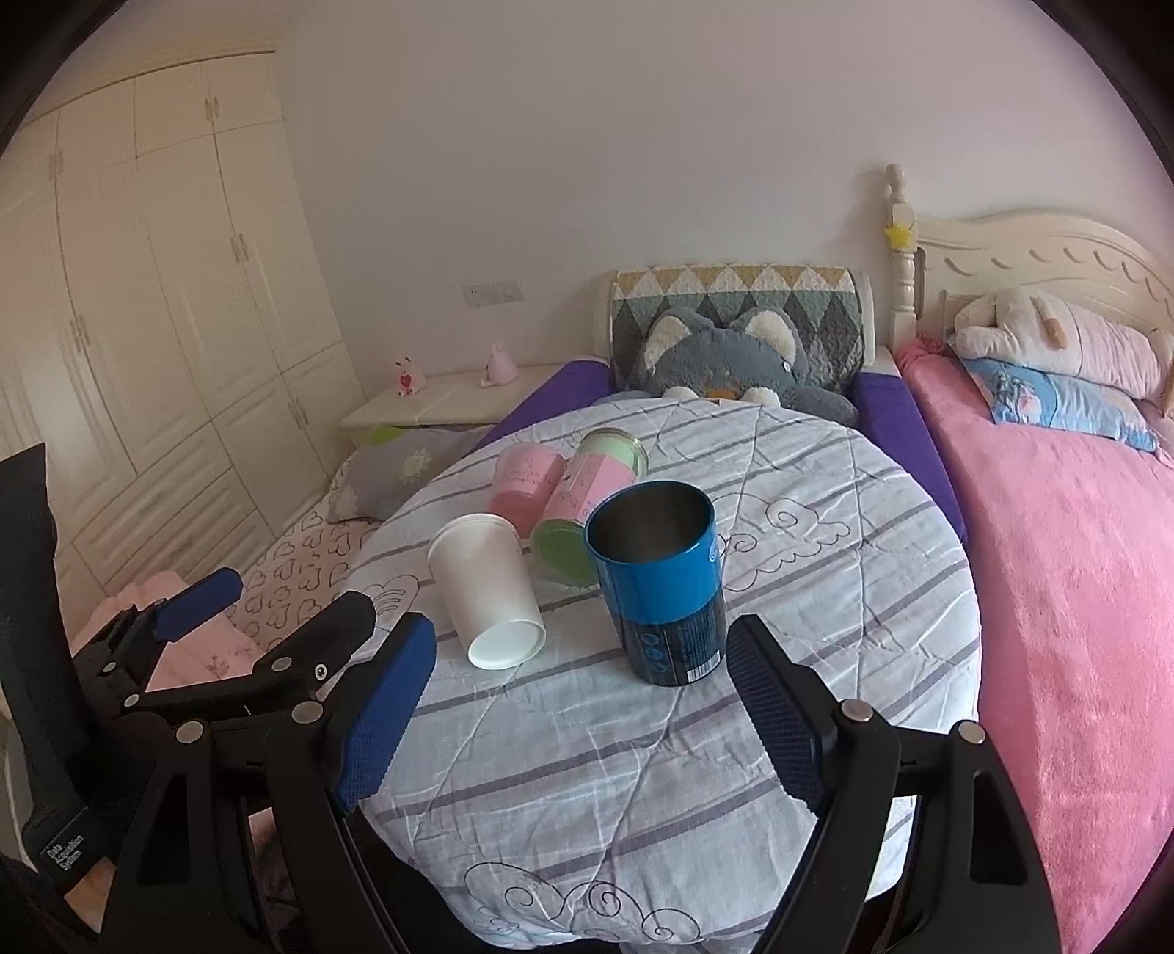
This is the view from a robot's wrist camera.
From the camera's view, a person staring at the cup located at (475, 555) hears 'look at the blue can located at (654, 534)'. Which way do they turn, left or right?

Right.

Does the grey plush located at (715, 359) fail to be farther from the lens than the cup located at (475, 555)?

No.

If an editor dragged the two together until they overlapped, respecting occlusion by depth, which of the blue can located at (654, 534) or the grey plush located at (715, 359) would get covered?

The grey plush.

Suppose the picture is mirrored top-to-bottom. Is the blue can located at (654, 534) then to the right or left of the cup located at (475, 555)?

Right.

